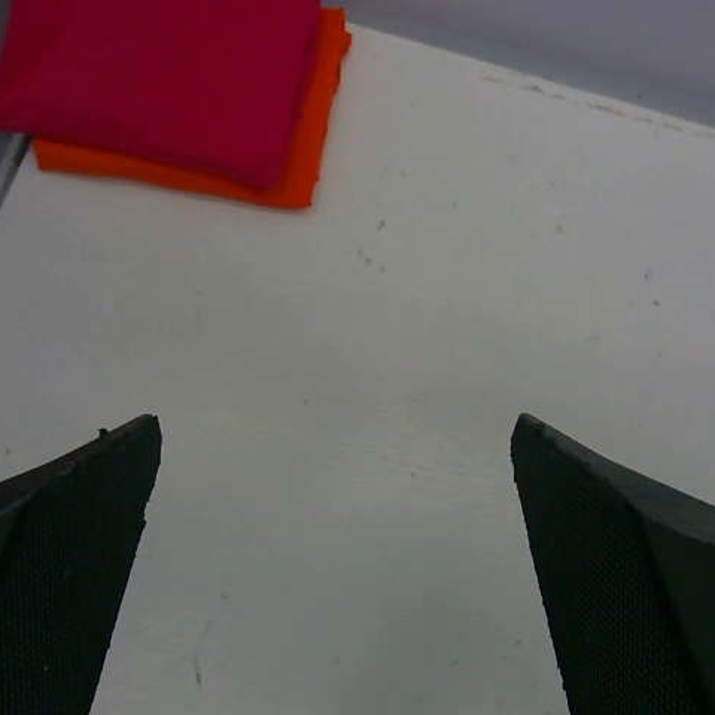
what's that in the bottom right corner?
it's one of the gripper's dark, textured fingers.
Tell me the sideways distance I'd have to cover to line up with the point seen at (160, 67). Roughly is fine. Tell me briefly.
Maybe 148mm left.
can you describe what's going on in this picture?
two pieces of folded-looking fabric, a deep pinkish red one on top of a bright orange one, are stacked on a white surface with small dark specks and scuffs. the dark textured fingers of a gripper reach in from the lower left and lower right, and the space between them is empty.
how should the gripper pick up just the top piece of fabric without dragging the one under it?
pinch only the top layer near an edge and lift it slowly straight up.
